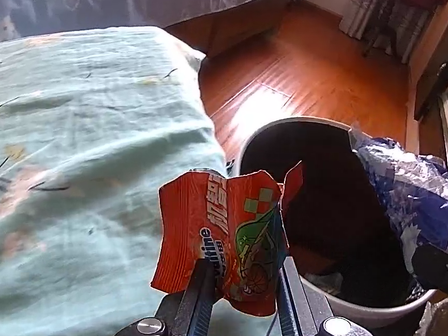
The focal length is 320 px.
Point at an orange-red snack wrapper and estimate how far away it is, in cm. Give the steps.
Position in the image: (218, 218)
Endpoints: (163, 234), (286, 245)
Size in the image = sqrt((286 - 163)^2 + (245 - 234)^2) = 123 px
Real size: about 4.4 cm
Distance = focal length * real size / size in the image = 320 * 4.4 / 123 = 11.4 cm
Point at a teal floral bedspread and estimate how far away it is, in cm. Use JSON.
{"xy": [30, 244], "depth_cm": 14.2}
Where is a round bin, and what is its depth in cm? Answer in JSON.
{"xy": [338, 228], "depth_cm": 35.9}
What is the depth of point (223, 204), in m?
0.11
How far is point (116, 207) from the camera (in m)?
0.17
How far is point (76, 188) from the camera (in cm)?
16.9
